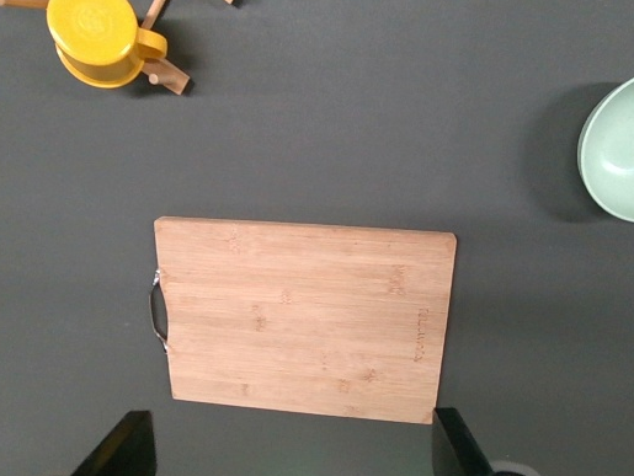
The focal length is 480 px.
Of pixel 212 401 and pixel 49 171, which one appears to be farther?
pixel 212 401

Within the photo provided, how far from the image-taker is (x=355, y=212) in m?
0.512

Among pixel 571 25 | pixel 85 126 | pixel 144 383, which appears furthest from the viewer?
pixel 144 383

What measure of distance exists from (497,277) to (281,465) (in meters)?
0.372

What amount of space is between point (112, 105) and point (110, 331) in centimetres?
27.4

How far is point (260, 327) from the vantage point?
55.5 centimetres

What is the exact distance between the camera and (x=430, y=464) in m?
0.589

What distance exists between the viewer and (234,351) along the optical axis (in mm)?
570

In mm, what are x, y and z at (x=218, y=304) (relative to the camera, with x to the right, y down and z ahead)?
(-114, 78, 554)

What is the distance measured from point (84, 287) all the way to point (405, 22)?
47.0cm

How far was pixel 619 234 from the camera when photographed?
482 millimetres

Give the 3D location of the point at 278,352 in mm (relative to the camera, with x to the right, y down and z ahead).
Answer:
(-45, 136, 561)

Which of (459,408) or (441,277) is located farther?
(459,408)

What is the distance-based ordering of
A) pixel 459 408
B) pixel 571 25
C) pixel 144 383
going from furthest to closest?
pixel 144 383
pixel 459 408
pixel 571 25

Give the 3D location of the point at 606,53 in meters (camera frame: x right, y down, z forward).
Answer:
(0.266, -0.170, 0.439)

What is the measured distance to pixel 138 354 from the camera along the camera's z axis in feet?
1.968

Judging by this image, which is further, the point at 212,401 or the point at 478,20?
the point at 212,401

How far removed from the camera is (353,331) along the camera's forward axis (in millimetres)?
539

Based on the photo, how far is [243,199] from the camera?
20.68 inches

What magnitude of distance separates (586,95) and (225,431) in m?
0.565

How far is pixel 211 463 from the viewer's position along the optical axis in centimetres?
63.4

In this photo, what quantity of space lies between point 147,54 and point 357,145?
215 millimetres

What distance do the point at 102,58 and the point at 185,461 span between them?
51.4 cm
